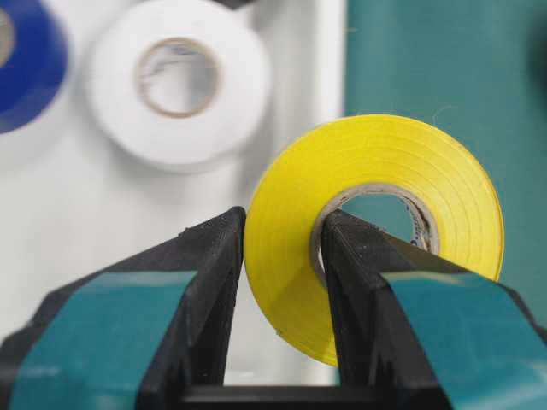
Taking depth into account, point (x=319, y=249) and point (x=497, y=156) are 6 inches apart.
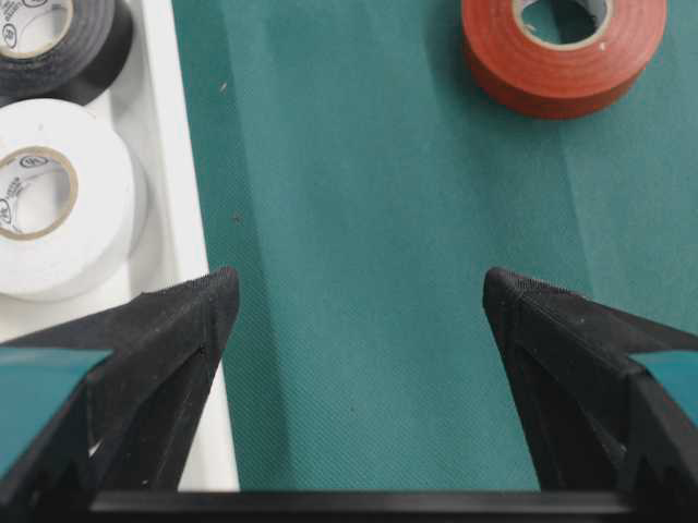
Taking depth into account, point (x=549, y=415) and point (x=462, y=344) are 5 inches apart.
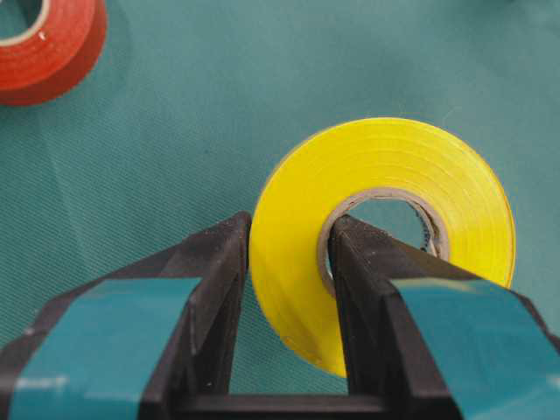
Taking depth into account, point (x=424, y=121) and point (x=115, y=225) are 6 inches apart.
